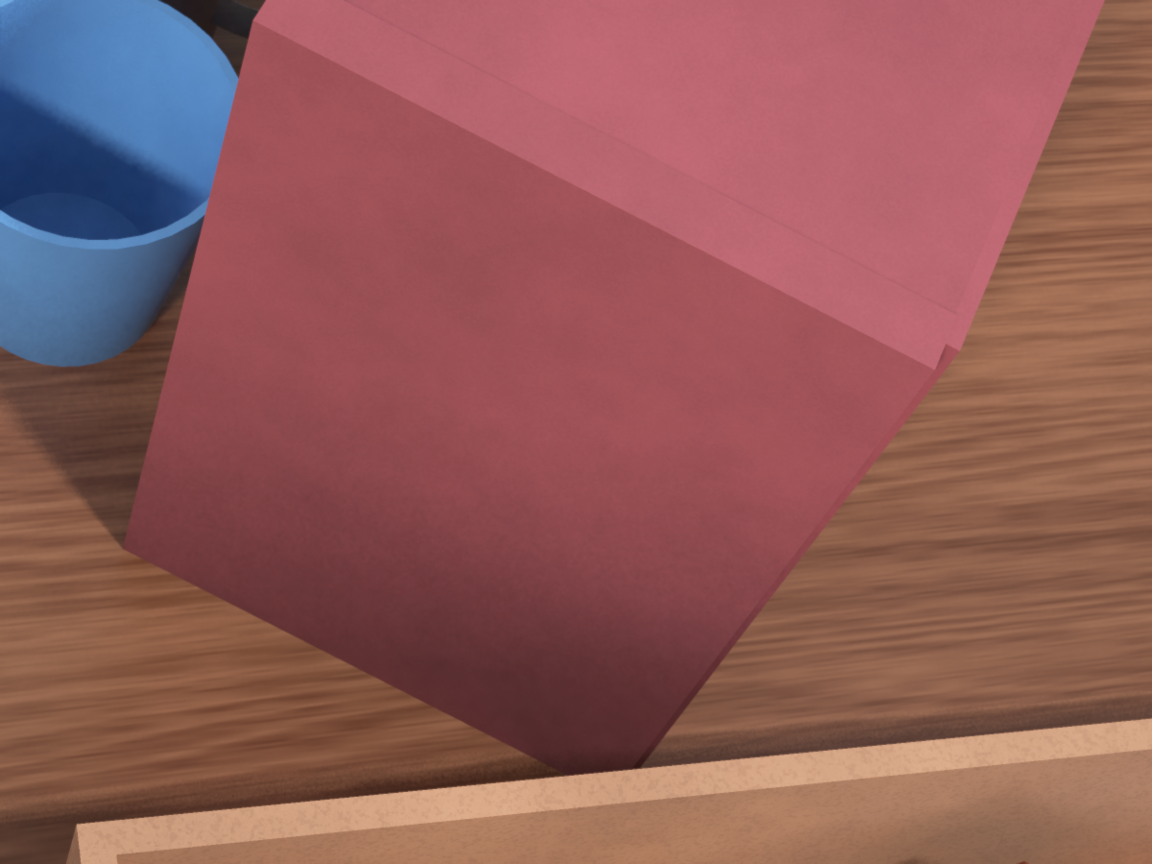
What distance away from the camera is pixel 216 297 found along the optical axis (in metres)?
0.677

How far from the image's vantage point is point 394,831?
0.671 meters

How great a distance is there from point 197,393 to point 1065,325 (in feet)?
1.146

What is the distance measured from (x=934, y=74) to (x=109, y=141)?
1.033 ft

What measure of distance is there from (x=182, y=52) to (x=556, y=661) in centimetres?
21.2

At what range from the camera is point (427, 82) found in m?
0.585

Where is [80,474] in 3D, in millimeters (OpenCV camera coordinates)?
(-150, 13, 821)

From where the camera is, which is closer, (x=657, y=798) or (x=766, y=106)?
(x=766, y=106)

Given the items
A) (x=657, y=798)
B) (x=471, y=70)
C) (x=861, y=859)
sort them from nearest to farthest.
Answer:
(x=471, y=70) < (x=657, y=798) < (x=861, y=859)

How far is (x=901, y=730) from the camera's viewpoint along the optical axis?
851mm

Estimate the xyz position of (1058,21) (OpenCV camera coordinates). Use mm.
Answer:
(114, -97, 638)

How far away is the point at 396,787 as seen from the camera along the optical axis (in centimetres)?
80.0

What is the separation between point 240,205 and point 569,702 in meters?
0.205

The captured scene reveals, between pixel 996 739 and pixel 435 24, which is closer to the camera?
pixel 435 24

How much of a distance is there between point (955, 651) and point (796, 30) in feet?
1.009

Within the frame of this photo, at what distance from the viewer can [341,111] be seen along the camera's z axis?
0.594 metres

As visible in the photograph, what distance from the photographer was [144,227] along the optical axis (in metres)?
0.857

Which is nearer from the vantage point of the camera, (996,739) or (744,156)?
(744,156)

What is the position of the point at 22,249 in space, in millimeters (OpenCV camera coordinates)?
(-155, -51, 757)

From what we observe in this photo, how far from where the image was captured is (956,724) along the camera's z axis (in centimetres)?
85.7

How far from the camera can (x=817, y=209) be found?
23.45 inches

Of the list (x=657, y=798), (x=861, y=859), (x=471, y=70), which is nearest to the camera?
(x=471, y=70)
